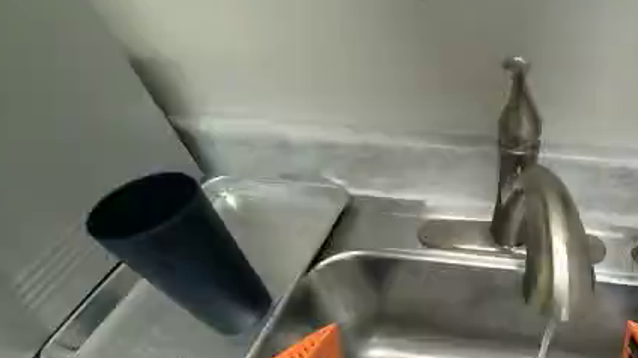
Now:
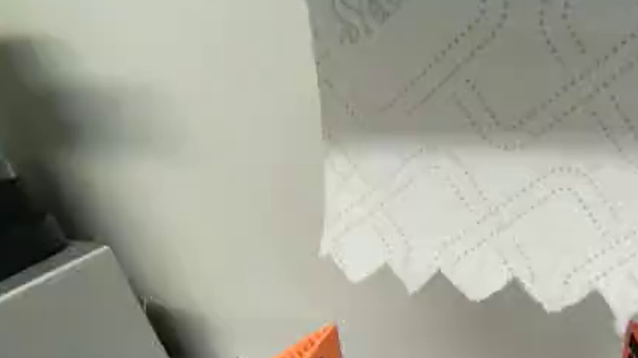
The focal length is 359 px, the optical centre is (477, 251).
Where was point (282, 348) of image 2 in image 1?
[243, 85]
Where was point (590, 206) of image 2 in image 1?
out of view
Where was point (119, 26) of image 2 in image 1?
out of view
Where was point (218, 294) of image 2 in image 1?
[170, 25]
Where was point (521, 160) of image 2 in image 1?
out of view
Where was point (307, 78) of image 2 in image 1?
out of view
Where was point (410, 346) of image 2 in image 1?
[357, 64]
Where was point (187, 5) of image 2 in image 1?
out of view
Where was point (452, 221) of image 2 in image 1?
out of view
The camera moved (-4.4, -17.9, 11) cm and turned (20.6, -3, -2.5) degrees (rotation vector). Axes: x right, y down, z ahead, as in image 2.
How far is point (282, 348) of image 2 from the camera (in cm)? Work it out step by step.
Same point in image 1: (243, 85)
Lens distortion: small
Corrected for the turn = (243, 85) rotated by (-20.6, 3, 2.5) degrees = (293, 219)
Parallax in y = 219 − 348 = -129 px
Pixels from centre = 219 − 251 = -32 px
Depth = (focal length × move down − pixels from centre × move ahead) ÷ parallax = (359 × (-17.9) − (-32) × 11) ÷ (-129) = (-6426.1 − (-352)) ÷ (-129) = -6074.1 ÷ (-129) = 47.1 cm
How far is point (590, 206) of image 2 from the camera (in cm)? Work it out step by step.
Same point in image 1: out of view, so can't triangulate
Depth ≈ 10.6 cm
